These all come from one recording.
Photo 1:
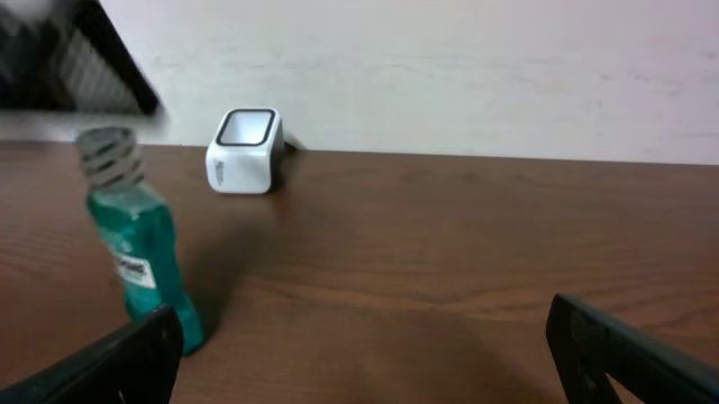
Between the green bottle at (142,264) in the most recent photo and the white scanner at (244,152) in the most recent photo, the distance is 0.258 meters.
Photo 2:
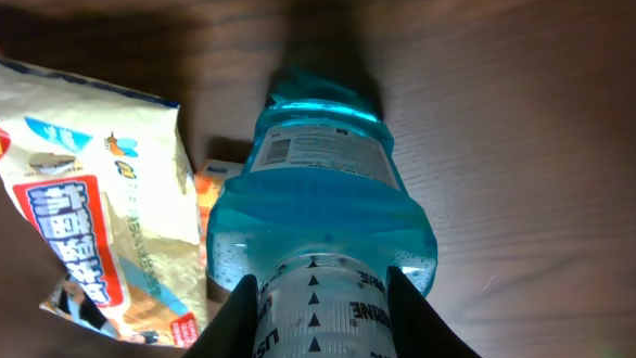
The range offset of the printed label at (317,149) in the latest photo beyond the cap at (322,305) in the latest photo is 0.062 meters.
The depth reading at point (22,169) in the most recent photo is 0.186 meters.
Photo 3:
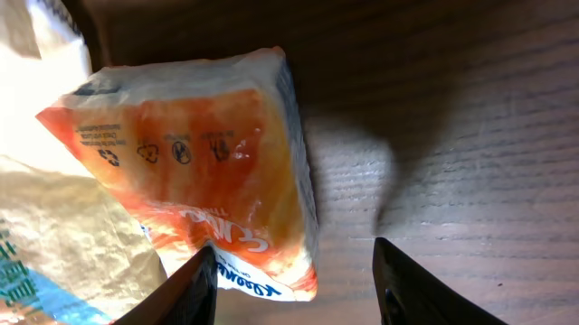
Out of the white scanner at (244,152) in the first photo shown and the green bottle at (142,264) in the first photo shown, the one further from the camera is the white scanner.
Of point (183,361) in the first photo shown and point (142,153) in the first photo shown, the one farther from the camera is point (142,153) in the first photo shown.
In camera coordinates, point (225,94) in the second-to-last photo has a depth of 0.215 meters.
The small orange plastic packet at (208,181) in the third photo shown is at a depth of 0.066 meters.
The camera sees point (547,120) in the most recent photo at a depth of 0.067 meters.
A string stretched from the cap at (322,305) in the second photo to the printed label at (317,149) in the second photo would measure 0.073 meters.
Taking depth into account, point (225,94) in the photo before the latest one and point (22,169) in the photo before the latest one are 0.116 meters apart.
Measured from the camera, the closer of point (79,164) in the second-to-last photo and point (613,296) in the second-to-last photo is point (79,164) in the second-to-last photo.
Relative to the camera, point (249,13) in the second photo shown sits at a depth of 0.193 meters.
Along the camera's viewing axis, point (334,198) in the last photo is 0.096 meters out.
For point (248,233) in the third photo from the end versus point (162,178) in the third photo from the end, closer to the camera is point (248,233) in the third photo from the end.
